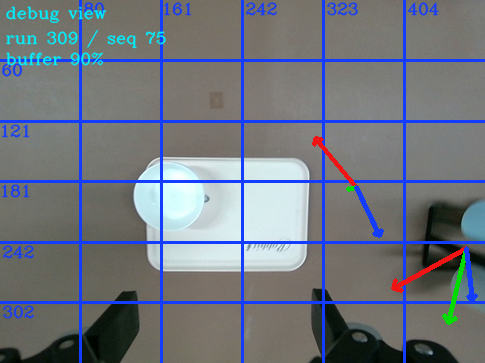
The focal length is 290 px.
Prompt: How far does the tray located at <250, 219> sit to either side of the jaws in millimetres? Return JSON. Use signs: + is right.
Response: {"right_mm": 20}

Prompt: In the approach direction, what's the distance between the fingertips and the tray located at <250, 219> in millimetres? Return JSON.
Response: {"result_mm": 402}

